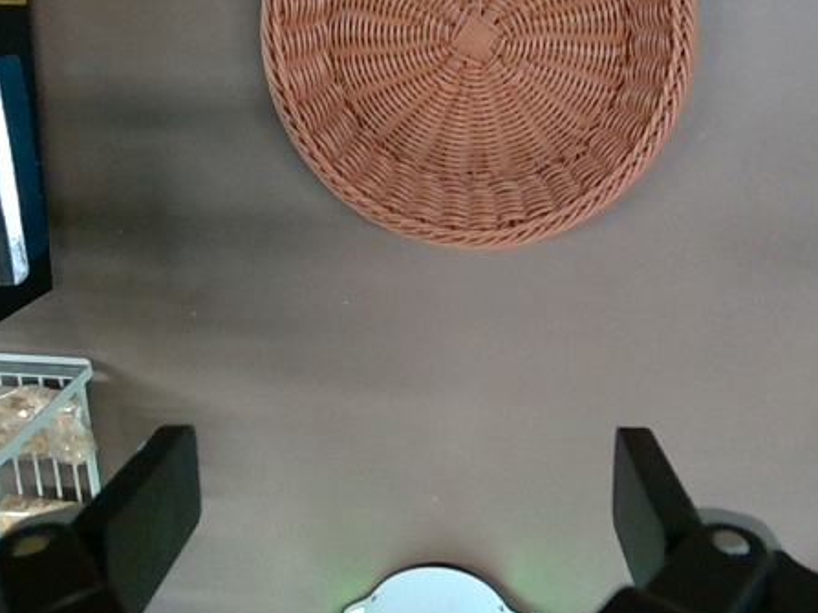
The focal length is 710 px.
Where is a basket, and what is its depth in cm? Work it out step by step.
Position in the image: (478, 26)
Endpoints: (262, 24), (694, 24)
Apparent span = 694 − 262 = 432 px
True span ≈ 29.1 cm
Depth = focal length × true span / apparent span = 710 × 29.1 / 432 = 47.8 cm
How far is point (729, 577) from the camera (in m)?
0.10
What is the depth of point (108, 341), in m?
0.63
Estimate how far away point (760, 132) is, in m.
0.54
